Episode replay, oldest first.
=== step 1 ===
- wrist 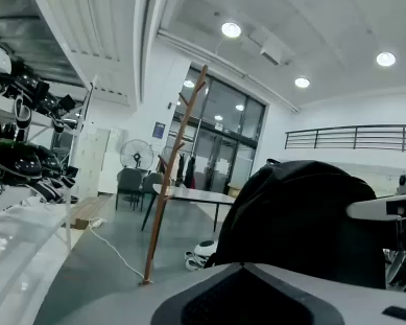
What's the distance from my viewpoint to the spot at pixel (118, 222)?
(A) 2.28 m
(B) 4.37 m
A

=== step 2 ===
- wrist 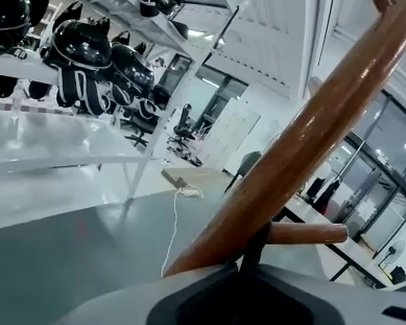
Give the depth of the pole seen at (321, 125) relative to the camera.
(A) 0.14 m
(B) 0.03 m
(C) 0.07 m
C

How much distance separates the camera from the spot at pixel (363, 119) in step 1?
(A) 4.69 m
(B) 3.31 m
B

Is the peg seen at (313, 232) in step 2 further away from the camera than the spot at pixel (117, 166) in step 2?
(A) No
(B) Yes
A

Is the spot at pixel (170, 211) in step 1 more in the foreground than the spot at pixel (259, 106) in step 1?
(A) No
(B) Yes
B

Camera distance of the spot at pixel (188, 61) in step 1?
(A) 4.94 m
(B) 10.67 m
A

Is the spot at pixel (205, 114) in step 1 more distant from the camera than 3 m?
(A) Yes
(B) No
A

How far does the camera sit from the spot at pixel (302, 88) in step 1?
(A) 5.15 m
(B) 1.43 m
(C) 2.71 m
A

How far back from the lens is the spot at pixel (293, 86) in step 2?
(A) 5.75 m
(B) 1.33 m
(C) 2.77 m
C

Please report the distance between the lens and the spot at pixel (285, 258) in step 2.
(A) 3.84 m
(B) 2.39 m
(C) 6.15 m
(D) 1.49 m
D

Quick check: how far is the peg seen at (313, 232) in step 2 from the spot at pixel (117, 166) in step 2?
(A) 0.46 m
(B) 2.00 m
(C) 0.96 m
B

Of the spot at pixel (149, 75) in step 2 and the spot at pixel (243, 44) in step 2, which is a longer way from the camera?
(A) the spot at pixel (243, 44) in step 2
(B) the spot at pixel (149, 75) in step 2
A

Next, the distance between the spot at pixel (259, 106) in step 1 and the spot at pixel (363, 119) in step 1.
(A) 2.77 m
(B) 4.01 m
B

